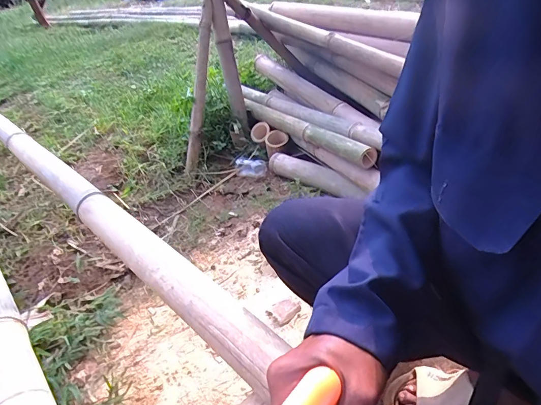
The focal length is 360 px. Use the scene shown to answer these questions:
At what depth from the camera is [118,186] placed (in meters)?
1.170

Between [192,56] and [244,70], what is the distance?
0.673 m

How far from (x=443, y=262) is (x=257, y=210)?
0.739 meters

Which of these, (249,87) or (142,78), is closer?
(249,87)

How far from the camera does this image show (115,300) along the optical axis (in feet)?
2.727

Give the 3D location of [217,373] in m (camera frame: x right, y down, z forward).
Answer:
(-0.095, 0.307, 0.639)

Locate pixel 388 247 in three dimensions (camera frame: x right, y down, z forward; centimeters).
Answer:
(10.5, 4.0, 31.6)

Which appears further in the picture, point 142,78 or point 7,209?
point 142,78

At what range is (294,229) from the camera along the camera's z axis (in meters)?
0.473

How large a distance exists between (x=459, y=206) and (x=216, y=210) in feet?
2.831

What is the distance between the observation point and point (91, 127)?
1435mm

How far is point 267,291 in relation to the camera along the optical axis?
2.554 feet

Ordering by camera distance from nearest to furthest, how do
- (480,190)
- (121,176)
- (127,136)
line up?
(480,190), (121,176), (127,136)

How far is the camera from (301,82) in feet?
4.006

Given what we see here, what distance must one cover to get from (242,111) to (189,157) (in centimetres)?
27.1

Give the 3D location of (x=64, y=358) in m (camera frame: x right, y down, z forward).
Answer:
(-0.404, 0.306, 0.701)

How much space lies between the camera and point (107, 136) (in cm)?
134.5

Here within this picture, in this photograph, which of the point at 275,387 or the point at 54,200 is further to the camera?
the point at 54,200

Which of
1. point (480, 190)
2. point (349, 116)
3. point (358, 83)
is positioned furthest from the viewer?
point (358, 83)

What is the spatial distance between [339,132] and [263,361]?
0.688 m

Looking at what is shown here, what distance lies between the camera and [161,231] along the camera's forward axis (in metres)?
1.019

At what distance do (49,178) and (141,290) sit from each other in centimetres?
33.7

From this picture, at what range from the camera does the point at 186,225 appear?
103.1cm
